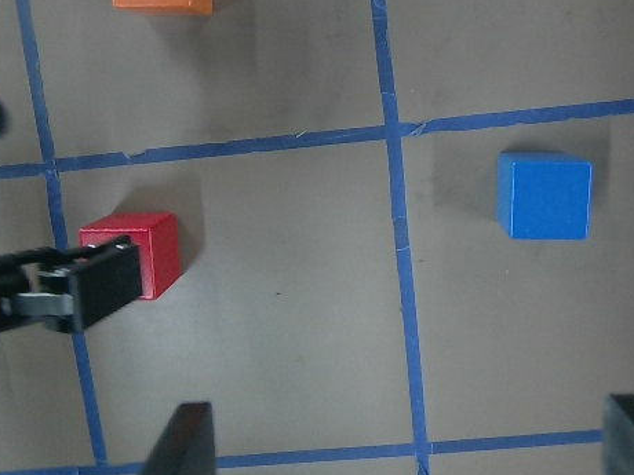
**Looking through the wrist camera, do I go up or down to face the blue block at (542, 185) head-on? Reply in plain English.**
Up from the camera's view.

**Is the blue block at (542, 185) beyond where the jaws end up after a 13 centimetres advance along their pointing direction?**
Yep

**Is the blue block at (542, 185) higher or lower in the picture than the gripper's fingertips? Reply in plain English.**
The blue block at (542, 185) is higher in the picture.

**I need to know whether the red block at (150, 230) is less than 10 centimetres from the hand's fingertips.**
Nope

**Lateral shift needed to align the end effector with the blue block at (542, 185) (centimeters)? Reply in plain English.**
Something like 10.1 centimetres right.

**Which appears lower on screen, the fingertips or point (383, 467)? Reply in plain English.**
In the photo, point (383, 467) appears lower than the fingertips.

